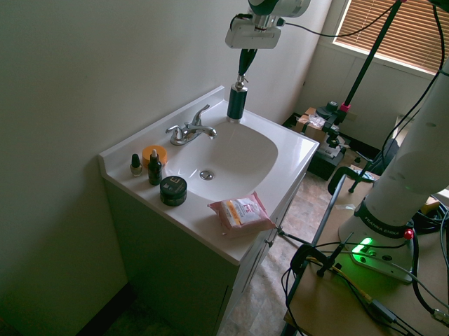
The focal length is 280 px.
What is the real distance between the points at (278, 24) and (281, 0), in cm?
20.4
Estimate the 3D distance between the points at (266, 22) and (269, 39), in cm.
9.2
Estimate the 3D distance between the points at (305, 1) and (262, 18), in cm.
13.2
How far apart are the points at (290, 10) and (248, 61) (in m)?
0.24
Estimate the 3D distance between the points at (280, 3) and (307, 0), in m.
0.10
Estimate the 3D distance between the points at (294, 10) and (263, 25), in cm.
11.7
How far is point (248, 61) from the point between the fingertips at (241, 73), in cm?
5.1
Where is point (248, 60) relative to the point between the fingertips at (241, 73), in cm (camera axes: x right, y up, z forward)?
1.9, 2.8, -4.1
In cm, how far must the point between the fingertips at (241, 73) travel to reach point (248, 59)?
5.8
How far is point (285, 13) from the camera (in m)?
0.73
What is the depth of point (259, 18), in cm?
81.4
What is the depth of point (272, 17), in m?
0.82
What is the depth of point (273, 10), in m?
0.70
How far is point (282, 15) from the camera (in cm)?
74.3
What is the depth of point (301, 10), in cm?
74.5
